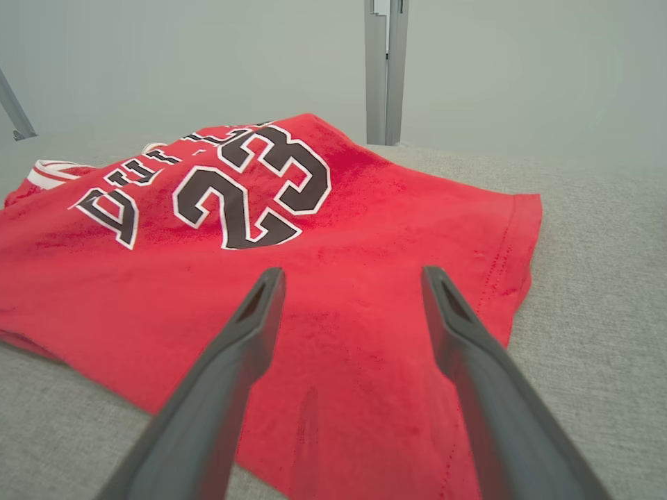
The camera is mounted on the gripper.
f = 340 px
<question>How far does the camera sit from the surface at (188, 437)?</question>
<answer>5.8 cm from the camera.</answer>
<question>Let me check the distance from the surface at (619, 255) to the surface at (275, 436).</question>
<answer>approx 23.6 cm</answer>
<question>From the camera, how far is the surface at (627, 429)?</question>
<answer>13.7 cm or so.</answer>
